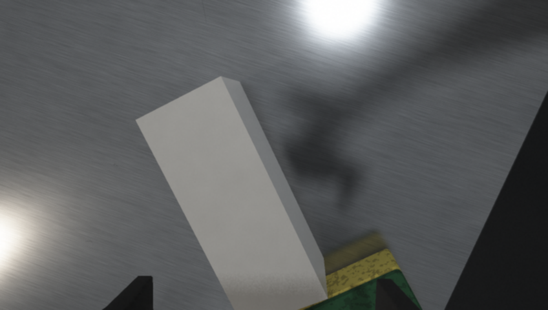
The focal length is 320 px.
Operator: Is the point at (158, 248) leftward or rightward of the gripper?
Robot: Left.
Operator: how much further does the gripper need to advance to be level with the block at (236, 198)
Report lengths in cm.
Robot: 3.6 cm.
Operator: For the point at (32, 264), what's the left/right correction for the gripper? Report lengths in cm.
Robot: Left: 18.7 cm.
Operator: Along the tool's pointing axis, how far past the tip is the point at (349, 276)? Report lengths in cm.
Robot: 6.5 cm.
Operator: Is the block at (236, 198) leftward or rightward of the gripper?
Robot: Left.
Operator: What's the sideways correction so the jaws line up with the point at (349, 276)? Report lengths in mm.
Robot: Right: 56 mm.
